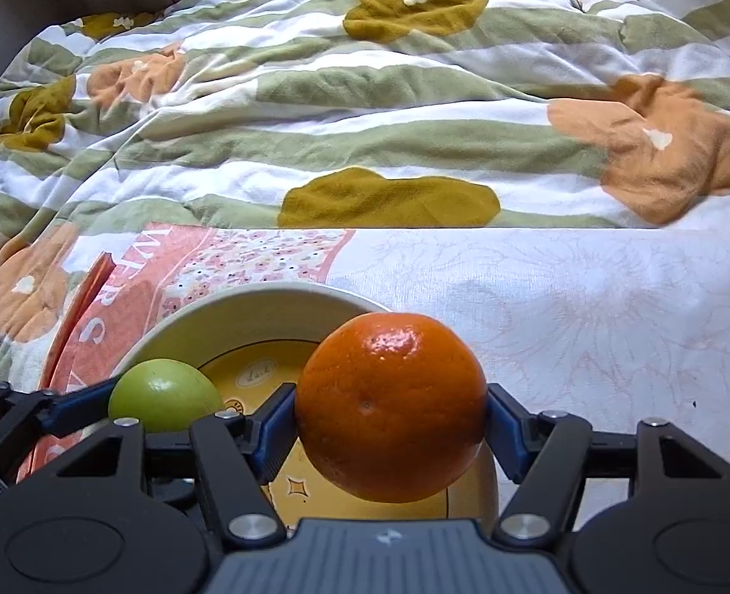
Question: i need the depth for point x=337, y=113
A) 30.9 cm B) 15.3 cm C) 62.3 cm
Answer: C)

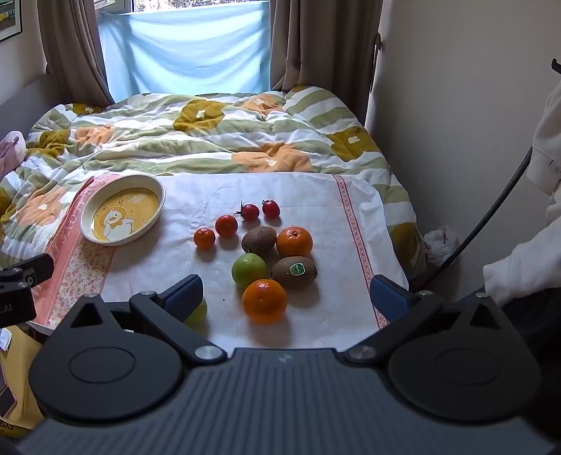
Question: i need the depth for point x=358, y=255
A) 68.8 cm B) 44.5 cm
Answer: B)

